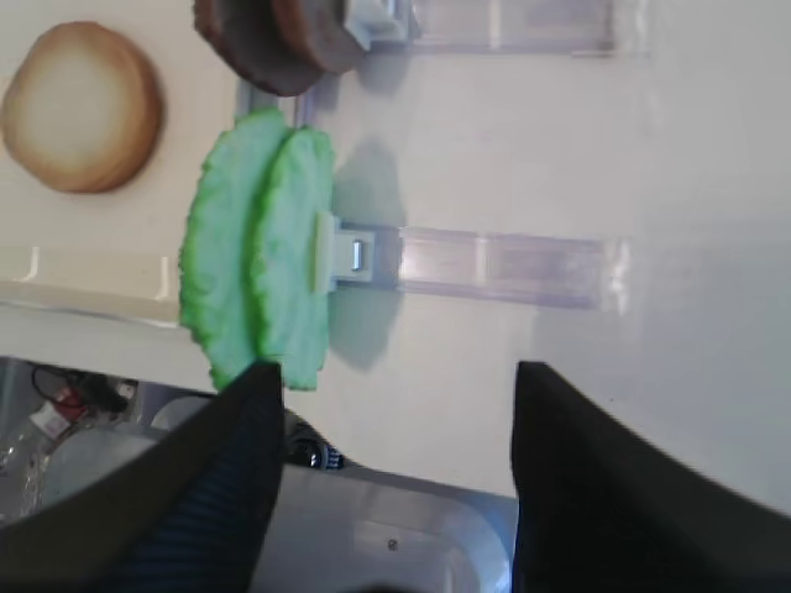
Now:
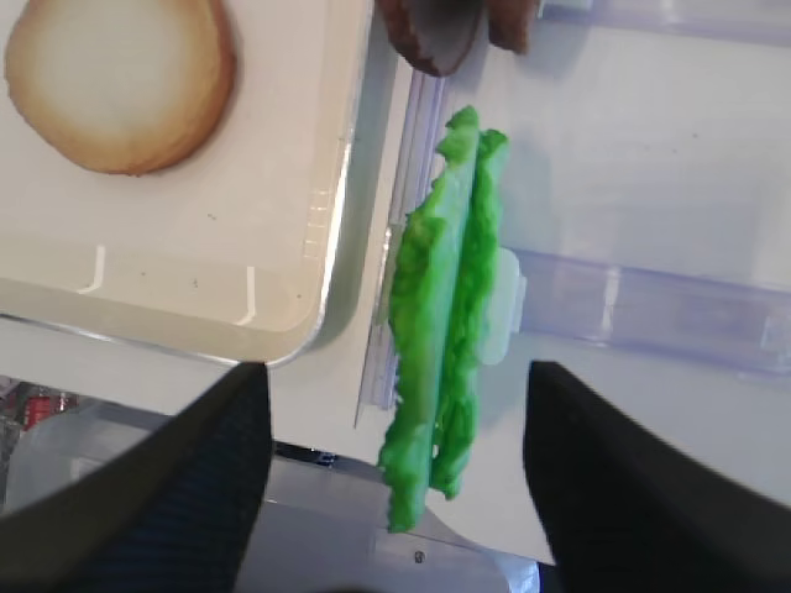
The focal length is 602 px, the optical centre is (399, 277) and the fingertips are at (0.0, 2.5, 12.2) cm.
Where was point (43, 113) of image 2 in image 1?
[27, 151]
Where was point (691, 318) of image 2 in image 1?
[505, 266]
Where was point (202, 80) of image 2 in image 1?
[132, 118]
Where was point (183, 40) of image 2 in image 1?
[120, 91]
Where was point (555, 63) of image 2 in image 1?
[390, 84]
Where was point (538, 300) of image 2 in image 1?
[389, 262]
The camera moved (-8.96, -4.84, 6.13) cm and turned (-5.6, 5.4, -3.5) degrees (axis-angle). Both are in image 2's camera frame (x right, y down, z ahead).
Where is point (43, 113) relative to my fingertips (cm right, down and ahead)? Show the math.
Match in image 1: (27, 151)
Lens distortion: small
Without the rotation = (27, 151) rotated by (5.6, -5.4, 3.5) degrees = (-58, 50)
Parallax in x = -58 - 43 = -101 px
Pixels from centre = -58 - 399 = -457 px
Depth = (focal length × move right - pixels from centre × move ahead) / parallax = (602 × (-8.96) - (-457) × 6.13) / (-101) = (-5393.92 - (-2801.41)) / (-101) = -2592.51 / (-101) = 25.7 cm
Right of the camera ≈ -15.0 cm
Down from the camera ≈ -6.9 cm
From the fingertips = (right, down, depth) - fingertips = (-15.0, -6.9, 25.7) - (0.0, 2.5, 12.2) = (-15.0, -9.4, 13.5) cm
If I closed now, would that point be between the fingertips? no
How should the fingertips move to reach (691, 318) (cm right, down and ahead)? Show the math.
Match in image 1: (505, 266)
Lens distortion: small
Without the rotation = (505, 266) rotated by (5.6, -5.4, 3.5) degrees = (450, 212)
Parallax in x = 450 - 691 = -241 px
Pixels from centre = 450 - 399 = 51 px
Depth = (focal length × move right - pixels from centre × move ahead) / parallax = (602 × (-8.96) - 51 × 6.13) / (-241) = (-5393.92 - 312.63) / (-241) = -5706.55 / (-241) = 23.7 cm
Right of the camera = (x - centre x) × depth / focal length = (691 - 399) × 23.7 / 602 = 11.5 cm
Down from the camera = (y - centre y) × depth / focal length = (318 - 277) × 23.7 / 602 = 1.6 cm
From the fingertips = (right, down, depth) - fingertips = (11.5, 1.6, 23.7) - (0.0, 2.5, 12.2) = (11.5, -0.9, 11.5) cm
If I closed now, would that point be between the fingertips? no
